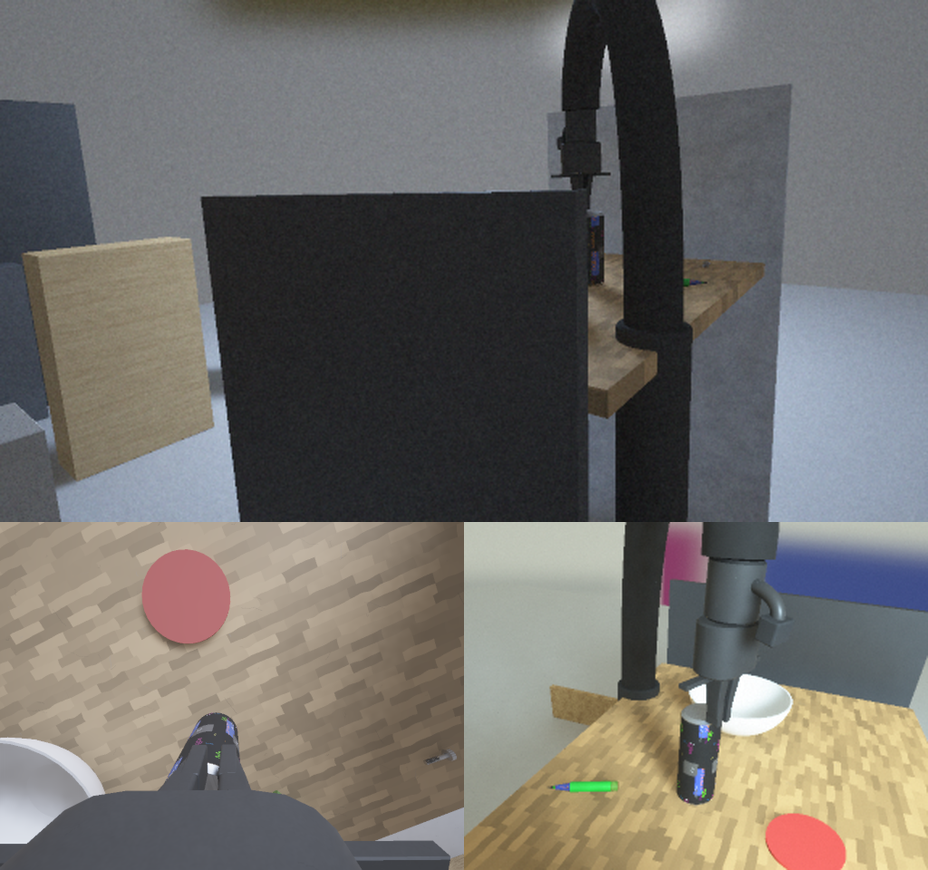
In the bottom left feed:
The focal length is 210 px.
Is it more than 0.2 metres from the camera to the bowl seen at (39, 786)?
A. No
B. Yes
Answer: B. Yes
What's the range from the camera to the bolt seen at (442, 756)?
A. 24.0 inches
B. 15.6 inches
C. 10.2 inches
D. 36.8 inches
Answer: C. 10.2 inches
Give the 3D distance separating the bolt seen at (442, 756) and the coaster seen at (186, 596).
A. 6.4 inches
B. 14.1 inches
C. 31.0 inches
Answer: B. 14.1 inches
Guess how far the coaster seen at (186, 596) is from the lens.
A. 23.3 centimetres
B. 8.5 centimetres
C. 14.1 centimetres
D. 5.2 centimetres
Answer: A. 23.3 centimetres
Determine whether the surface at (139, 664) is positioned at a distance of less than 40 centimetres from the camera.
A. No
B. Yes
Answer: B. Yes
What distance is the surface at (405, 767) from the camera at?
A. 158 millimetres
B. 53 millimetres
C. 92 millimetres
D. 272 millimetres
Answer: D. 272 millimetres
